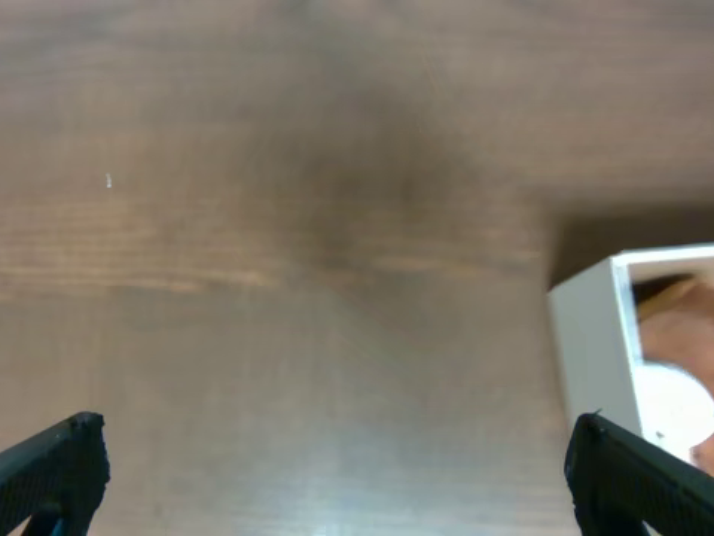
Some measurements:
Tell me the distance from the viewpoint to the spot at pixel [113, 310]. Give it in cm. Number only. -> 36.2
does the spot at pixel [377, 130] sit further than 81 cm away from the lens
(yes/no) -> No.
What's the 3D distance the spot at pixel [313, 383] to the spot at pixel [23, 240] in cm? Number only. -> 26.7
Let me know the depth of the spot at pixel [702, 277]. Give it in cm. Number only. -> 29.7
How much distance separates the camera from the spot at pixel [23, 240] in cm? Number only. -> 37.9
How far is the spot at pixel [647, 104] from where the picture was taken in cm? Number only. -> 39.1
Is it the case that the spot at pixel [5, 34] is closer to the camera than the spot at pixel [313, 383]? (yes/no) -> No.
